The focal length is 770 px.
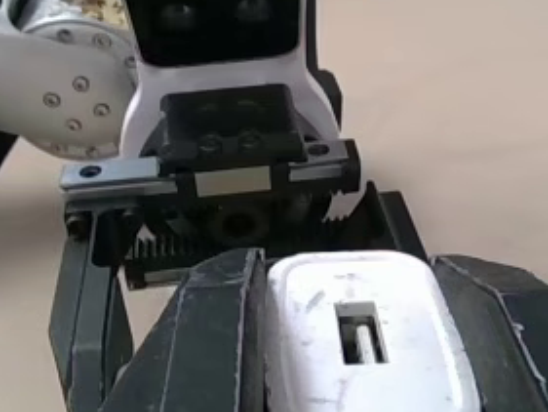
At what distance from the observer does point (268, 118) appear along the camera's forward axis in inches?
7.34

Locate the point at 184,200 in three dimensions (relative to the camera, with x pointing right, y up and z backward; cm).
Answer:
(-2.1, 0.1, -18.3)

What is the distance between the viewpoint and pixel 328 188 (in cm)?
18.7

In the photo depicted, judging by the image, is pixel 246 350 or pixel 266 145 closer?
pixel 246 350

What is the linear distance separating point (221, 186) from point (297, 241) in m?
0.029

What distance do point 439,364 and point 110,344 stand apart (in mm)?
98

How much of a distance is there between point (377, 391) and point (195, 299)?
0.82 inches

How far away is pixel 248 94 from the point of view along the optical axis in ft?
0.628

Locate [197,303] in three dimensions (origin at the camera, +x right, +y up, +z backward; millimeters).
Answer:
(-8, -10, -80)

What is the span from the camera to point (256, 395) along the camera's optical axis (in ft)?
0.227

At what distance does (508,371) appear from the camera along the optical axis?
2.80 inches

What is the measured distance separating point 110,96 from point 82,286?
116mm

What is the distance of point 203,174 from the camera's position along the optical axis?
0.180 metres

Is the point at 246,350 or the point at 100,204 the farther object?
the point at 100,204

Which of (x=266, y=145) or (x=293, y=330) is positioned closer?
(x=293, y=330)

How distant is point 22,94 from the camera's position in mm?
273

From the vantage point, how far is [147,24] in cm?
17.5

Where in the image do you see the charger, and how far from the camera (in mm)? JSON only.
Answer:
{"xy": [369, 403], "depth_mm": 76}
